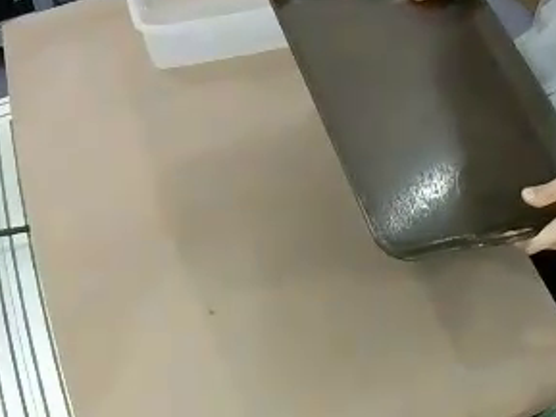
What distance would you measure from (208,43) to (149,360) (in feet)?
1.506

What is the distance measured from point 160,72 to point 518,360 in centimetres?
65.0

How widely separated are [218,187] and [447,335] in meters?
0.348

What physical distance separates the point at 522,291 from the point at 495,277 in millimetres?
39

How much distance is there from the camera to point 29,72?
40.17 inches

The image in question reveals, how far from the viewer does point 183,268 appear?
2.735 feet

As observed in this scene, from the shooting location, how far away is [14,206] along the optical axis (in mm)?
1047

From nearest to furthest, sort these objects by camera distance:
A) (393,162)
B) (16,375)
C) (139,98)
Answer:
(393,162), (16,375), (139,98)

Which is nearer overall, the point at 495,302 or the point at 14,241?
the point at 495,302

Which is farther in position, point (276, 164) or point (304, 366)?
point (276, 164)

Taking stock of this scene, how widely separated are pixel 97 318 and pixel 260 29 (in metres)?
0.465

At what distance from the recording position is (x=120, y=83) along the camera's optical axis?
3.285ft

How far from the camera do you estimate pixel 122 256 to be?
841 mm

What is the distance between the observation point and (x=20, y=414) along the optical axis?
0.857m

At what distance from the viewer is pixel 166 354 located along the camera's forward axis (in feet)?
2.526

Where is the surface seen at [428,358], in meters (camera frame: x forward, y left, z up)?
(0.770, -0.173, -0.173)

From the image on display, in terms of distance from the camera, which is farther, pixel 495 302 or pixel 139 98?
pixel 139 98

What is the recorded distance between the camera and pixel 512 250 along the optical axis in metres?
0.859

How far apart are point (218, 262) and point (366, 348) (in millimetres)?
209

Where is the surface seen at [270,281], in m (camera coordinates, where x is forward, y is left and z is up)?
(0.825, 0.010, -0.087)

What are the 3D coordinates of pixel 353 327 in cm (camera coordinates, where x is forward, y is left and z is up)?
(79.2, -8.7, -13.9)

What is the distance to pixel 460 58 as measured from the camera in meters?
0.805

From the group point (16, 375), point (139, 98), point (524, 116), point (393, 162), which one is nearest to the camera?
point (393, 162)
